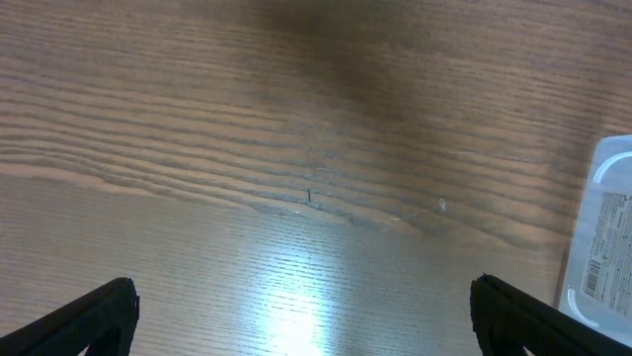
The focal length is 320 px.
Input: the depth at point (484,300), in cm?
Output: 8.1 cm
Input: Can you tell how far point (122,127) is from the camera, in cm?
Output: 25.8 cm
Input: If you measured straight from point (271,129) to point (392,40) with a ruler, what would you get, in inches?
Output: 4.6 in
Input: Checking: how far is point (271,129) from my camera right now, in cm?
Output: 25.6 cm
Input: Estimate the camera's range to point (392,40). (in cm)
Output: 24.8 cm
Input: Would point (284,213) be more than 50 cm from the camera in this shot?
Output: no
